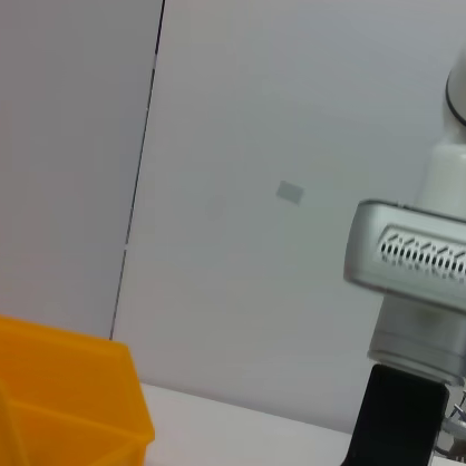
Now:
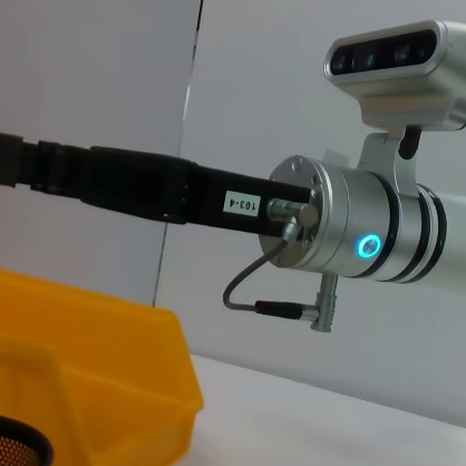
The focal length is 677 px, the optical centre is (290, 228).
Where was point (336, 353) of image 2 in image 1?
[293, 381]
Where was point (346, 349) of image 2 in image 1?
[303, 376]
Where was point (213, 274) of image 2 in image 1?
[171, 305]
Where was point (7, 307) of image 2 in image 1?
out of view
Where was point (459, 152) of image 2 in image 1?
[409, 182]
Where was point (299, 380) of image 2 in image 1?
[257, 409]
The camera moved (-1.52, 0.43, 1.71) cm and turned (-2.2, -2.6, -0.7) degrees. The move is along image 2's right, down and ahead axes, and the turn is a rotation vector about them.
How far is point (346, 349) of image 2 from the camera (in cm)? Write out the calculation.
In image 1: (303, 376)
Lens distortion: small
Without the rotation = (303, 376) rotated by (2.2, 2.6, 0.7) degrees = (332, 350)
Disparity in x = 332 - 346 = -14 px
Pixels from centre = 332 - 290 = 42 px
Depth = (focal length × move right - pixels from centre × move ahead) / disparity = (677 × (-1.52) - 42 × 1.71) / (-14) = (-1029.04 - 71.82) / (-14) = -1100.86 / (-14) = 78.6 cm
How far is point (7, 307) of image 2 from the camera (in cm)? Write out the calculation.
In image 1: out of view, so can't triangulate
Depth ≈ 53.0 cm
